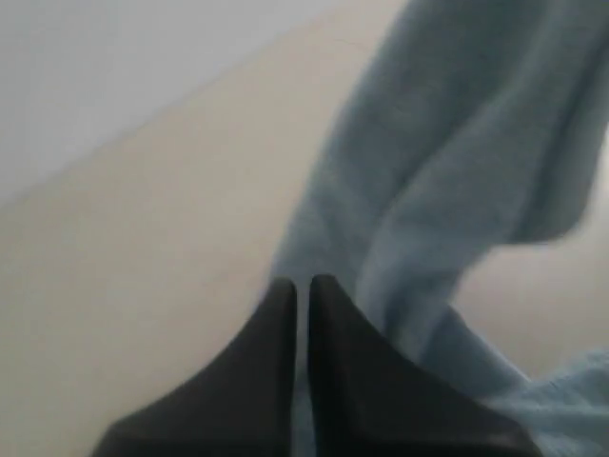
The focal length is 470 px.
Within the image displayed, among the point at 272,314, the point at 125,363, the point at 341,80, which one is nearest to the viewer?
the point at 272,314

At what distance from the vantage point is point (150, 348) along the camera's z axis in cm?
35.7

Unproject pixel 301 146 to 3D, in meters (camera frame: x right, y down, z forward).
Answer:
(-0.002, -0.070, 0.534)

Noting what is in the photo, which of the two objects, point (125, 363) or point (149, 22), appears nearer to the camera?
point (125, 363)

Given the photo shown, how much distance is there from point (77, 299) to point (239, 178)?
0.191 m

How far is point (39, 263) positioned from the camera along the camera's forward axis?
416mm

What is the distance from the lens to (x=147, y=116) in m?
0.578

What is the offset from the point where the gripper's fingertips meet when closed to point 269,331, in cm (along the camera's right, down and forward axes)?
(-0.8, -0.9, -3.3)

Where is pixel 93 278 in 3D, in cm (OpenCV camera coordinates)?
(-17.9, 6.1, 40.4)

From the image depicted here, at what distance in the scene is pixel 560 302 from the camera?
0.359 m

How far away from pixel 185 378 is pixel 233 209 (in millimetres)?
172

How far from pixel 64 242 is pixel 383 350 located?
0.423m

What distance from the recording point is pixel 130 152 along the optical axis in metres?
0.529

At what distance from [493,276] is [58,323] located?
34.6cm

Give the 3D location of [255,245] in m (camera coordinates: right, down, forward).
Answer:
(-0.043, 0.035, 0.429)

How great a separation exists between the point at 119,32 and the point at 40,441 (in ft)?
1.260

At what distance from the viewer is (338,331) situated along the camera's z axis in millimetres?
86

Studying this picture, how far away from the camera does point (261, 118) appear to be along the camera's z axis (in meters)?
0.576

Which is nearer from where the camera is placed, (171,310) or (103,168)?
(171,310)

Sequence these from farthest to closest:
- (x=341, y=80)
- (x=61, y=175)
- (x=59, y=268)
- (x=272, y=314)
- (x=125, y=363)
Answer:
(x=341, y=80)
(x=61, y=175)
(x=59, y=268)
(x=125, y=363)
(x=272, y=314)

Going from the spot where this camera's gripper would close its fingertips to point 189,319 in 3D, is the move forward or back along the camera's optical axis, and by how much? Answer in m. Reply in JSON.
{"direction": "forward", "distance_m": 0.255}

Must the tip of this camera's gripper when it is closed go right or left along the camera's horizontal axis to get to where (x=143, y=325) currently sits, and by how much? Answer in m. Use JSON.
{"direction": "left", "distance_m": 0.127}

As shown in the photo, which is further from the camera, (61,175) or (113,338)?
(61,175)

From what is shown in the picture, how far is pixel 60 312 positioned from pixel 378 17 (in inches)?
25.27

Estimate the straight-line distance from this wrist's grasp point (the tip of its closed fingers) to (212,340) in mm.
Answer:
263

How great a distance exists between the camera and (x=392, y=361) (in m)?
0.077

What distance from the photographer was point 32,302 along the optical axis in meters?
0.387
